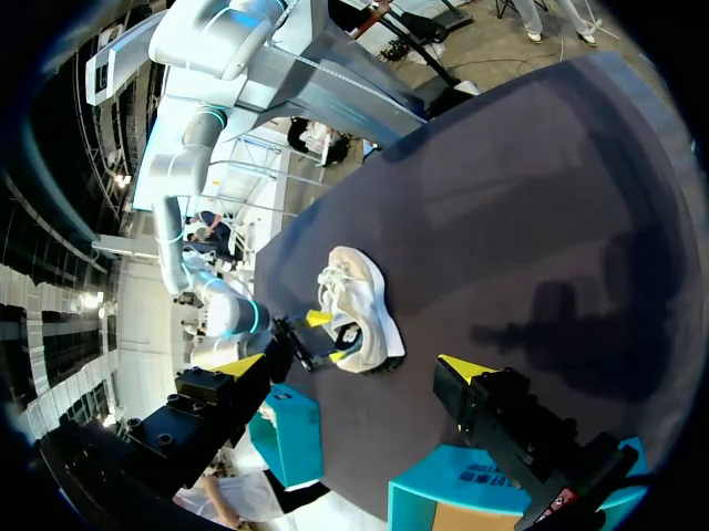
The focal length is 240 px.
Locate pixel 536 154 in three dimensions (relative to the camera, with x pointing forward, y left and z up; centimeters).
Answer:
(25.0, -29.3, 18.5)

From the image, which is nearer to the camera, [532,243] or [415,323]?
[532,243]

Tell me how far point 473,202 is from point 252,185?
412.7cm

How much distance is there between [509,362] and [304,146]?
2.900 m

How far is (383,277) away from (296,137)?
8.492 feet

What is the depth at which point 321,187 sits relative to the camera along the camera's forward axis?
2350 millimetres

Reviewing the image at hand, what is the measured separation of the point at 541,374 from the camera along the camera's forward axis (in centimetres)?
22.1

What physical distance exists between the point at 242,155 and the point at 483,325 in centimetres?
378.3

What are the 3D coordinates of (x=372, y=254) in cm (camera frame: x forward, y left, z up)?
(51.9, -4.5, 3.5)

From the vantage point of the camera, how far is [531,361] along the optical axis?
23.9 cm

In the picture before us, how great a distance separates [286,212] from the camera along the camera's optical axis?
2697 millimetres

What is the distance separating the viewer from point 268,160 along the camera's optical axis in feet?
10.650

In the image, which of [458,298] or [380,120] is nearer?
[458,298]

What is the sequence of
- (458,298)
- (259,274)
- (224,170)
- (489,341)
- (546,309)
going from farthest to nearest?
1. (224,170)
2. (259,274)
3. (458,298)
4. (489,341)
5. (546,309)

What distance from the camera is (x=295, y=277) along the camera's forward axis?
81.0cm

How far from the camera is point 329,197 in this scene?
0.698 m

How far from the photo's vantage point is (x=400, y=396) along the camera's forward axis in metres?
0.405
